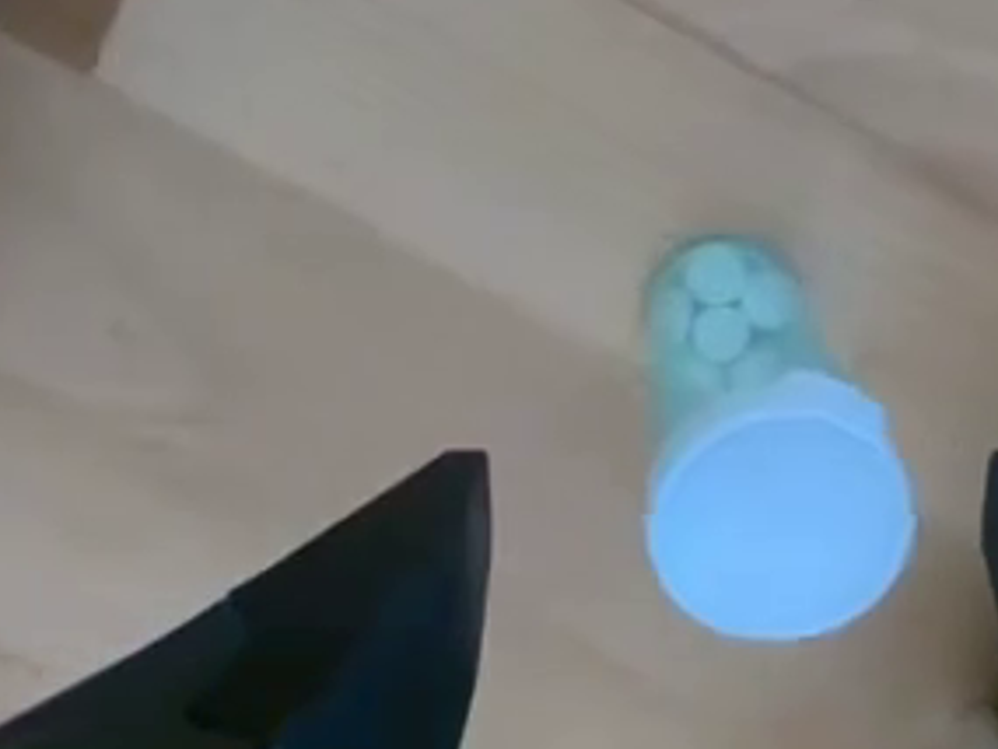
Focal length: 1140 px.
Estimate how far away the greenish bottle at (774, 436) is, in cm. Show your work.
Real size ≈ 2.3 cm
Edges: (654, 439), (889, 435)
Size in pixels = sqrt((889 - 654)^2 + (439 - 435)^2) = 235 px
Distance from the camera = focal length * real size / size in pixels = 1140 * 2.3 / 235 = 11.2 cm
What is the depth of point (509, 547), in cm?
18.0
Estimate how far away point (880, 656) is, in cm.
18.8
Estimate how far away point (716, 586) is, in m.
0.11
